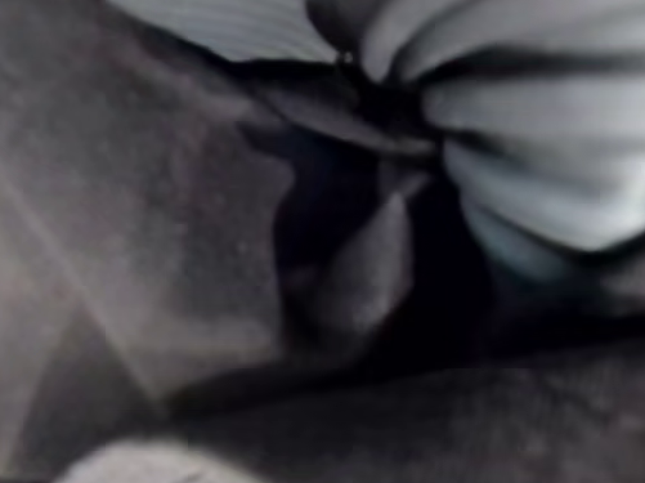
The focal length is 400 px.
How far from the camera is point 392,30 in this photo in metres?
0.08

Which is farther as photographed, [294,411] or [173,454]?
[294,411]

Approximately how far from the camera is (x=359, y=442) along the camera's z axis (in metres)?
0.06

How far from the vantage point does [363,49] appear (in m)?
0.08

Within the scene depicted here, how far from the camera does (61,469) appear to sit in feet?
0.22

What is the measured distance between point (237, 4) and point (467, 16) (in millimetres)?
60

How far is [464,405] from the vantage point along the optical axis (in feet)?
0.18

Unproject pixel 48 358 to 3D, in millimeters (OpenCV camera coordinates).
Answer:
(-52, 23, 81)

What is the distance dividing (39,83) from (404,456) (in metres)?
0.12

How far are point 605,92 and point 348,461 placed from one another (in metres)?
0.07

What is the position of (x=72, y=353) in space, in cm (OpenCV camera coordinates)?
(-4.9, 2.3, 8.4)

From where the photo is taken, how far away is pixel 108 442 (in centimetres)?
6.7

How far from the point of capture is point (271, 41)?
108mm

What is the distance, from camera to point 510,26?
0.06 metres

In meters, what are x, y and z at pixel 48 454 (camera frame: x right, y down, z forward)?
(-0.045, 0.035, 0.068)

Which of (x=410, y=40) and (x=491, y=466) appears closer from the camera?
(x=491, y=466)

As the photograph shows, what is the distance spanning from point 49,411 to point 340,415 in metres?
0.05

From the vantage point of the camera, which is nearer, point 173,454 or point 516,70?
point 173,454

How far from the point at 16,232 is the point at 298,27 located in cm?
7.8

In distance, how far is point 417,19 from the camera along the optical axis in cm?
7.3

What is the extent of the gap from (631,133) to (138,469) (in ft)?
0.27
